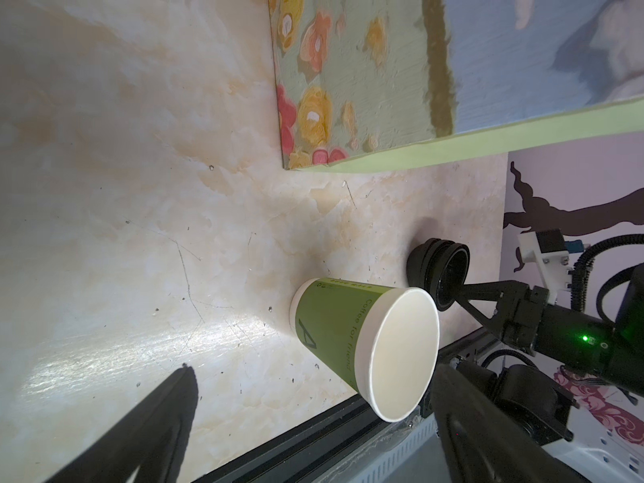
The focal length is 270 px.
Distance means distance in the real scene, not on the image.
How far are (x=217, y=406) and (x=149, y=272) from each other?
119 millimetres

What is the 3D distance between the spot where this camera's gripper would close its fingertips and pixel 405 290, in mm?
116

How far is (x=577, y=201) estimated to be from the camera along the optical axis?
605 millimetres

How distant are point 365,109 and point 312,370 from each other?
0.240 metres

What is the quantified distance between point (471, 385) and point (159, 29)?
0.248 meters

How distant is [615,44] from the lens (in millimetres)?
88

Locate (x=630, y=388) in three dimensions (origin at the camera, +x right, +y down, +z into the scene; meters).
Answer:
(0.294, 0.131, 0.275)

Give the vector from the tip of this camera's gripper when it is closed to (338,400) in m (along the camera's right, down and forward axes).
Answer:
(0.023, 0.124, 0.225)

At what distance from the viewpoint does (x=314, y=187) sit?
27.0 cm

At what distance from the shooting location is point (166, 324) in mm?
192

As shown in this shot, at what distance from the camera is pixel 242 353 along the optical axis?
234mm

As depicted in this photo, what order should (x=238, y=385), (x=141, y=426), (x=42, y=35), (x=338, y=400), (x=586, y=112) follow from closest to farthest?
(x=141, y=426), (x=586, y=112), (x=42, y=35), (x=238, y=385), (x=338, y=400)

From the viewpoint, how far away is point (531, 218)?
667 millimetres

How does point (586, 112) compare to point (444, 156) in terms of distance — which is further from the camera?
point (444, 156)

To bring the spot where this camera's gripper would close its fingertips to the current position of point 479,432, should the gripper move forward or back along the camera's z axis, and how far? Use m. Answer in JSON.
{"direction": "back", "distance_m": 0.023}

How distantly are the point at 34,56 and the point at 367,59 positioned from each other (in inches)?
7.21

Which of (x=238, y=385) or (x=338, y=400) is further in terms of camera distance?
(x=338, y=400)

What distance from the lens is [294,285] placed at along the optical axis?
26.4cm

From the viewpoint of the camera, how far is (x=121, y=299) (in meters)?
0.173

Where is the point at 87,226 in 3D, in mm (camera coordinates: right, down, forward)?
(-142, -9, 158)

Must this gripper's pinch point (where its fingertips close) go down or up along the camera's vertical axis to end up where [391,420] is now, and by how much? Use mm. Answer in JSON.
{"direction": "down", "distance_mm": 66}

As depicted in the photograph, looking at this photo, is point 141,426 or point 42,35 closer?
point 141,426

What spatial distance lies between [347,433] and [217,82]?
37.0 centimetres

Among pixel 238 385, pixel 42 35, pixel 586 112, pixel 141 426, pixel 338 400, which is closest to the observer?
pixel 141 426

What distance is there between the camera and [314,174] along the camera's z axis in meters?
0.268

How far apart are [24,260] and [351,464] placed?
365 mm

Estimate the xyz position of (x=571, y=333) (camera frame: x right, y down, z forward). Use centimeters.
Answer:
(26.7, 9.2, 30.4)
